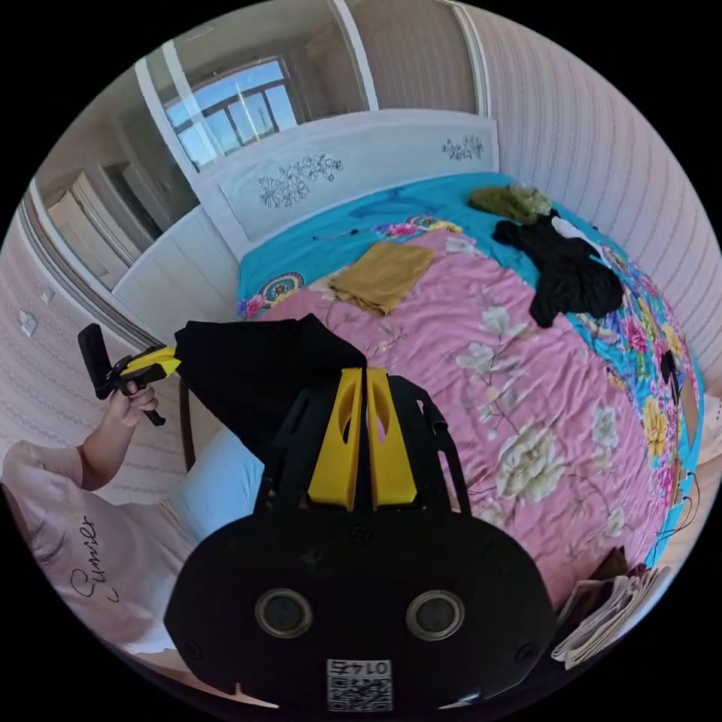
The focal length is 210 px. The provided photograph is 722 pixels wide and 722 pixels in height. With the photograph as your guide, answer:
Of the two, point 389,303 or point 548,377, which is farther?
point 389,303

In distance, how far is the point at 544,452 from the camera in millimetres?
354

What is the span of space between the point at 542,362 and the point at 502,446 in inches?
9.71

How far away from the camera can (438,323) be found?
1.788ft

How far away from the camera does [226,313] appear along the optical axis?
51.53 inches

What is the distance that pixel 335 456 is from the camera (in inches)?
2.76

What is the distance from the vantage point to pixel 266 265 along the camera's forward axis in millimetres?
856

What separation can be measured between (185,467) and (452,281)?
72.34 inches

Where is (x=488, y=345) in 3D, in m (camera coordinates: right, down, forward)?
(0.328, -0.065, 0.496)

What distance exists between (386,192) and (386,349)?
3.469ft

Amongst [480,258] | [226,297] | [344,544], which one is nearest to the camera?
[344,544]

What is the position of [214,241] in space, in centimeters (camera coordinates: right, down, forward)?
(-85.7, -73.8, 90.1)

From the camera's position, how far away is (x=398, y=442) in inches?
2.96

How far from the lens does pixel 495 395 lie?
44.5cm

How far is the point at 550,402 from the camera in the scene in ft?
1.282

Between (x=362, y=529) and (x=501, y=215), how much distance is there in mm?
1265

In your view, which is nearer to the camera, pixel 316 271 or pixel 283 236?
pixel 316 271

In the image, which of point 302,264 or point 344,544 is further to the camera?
point 302,264

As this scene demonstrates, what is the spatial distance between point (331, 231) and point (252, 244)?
17.20 inches

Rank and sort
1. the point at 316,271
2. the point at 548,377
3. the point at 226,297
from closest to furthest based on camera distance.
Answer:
the point at 548,377
the point at 316,271
the point at 226,297

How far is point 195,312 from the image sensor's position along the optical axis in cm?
115.8

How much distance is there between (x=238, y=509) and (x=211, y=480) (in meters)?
0.101

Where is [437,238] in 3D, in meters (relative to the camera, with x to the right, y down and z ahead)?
(0.290, -0.517, 0.708)
